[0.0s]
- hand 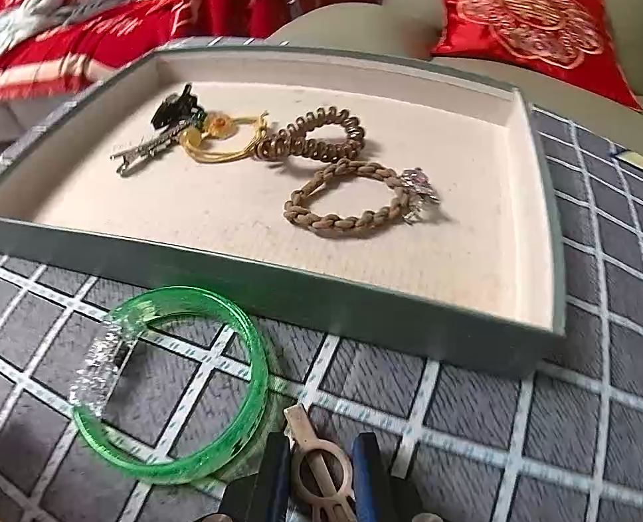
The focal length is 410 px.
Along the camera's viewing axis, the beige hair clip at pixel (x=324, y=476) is 11.5 cm out.
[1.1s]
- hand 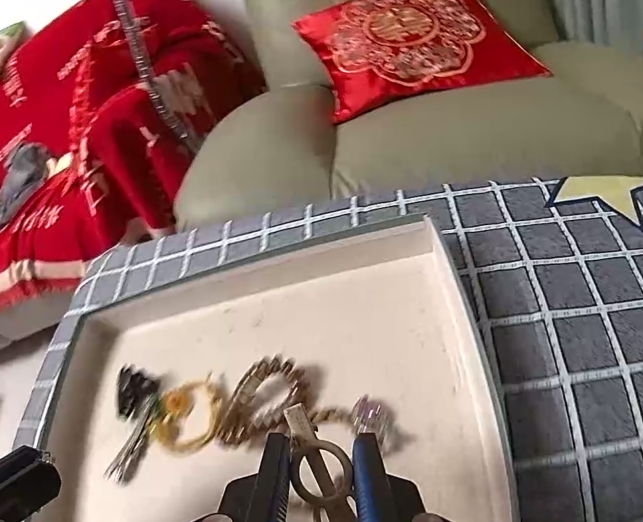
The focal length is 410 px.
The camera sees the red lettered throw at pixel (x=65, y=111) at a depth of 120.5 cm.
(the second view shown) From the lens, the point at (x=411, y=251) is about 27.2 cm away.
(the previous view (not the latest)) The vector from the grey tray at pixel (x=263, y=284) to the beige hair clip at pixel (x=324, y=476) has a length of 6.7 cm.
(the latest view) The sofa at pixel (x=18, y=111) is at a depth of 118.5 cm.
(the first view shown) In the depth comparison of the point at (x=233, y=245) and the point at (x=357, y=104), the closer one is the point at (x=233, y=245).
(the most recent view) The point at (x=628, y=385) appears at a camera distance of 16.9 cm.
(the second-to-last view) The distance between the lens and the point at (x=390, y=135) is 24.8 cm.
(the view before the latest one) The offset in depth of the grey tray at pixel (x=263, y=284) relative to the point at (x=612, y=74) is -45.7 cm.
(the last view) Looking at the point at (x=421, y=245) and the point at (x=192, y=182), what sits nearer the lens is the point at (x=421, y=245).
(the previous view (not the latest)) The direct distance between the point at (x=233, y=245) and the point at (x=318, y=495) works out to 11.3 cm.
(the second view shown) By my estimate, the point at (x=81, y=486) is 22.1 cm from the camera.
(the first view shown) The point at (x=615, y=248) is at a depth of 19.6 cm.
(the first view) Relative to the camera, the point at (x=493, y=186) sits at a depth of 21.8 cm.
